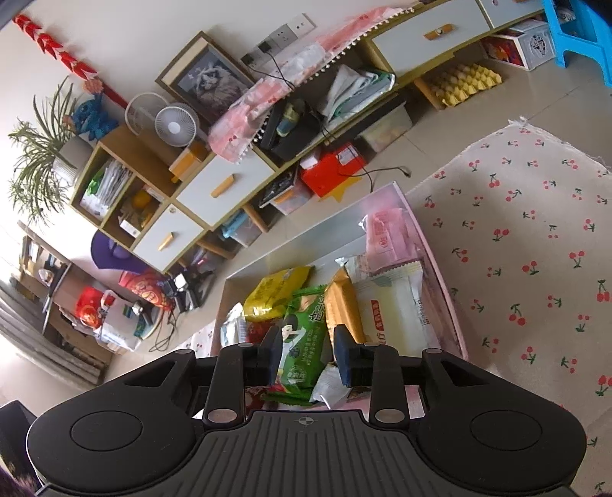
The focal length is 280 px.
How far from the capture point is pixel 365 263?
23.3 centimetres

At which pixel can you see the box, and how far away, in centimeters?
[306,237], 32.3 centimeters

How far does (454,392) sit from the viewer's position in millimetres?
60

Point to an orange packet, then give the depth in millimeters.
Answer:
(344, 309), 205 millimeters

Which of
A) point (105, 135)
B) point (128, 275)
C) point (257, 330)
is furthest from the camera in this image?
point (128, 275)

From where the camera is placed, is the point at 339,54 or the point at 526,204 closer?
the point at 526,204

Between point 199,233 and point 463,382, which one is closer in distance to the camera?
point 463,382

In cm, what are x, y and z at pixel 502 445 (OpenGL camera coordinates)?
(4.0, -3.7, -3.9)

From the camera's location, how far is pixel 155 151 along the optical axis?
0.97m

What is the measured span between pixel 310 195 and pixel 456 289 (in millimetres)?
955

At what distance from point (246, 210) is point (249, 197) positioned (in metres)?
0.09

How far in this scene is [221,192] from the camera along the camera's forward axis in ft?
3.30

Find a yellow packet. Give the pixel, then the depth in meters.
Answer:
(275, 292), 0.292 meters

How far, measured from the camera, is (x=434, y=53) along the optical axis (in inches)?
27.41

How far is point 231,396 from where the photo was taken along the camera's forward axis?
6.4cm

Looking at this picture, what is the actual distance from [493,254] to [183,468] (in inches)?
9.68

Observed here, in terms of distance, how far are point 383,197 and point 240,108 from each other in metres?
0.81

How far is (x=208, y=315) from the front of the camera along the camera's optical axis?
45.44 inches

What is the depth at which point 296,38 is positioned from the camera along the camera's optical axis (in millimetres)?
869

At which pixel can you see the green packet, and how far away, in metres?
[304, 336], 0.227 metres

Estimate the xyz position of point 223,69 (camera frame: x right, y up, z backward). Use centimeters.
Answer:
(-33.2, 76.6, -90.4)
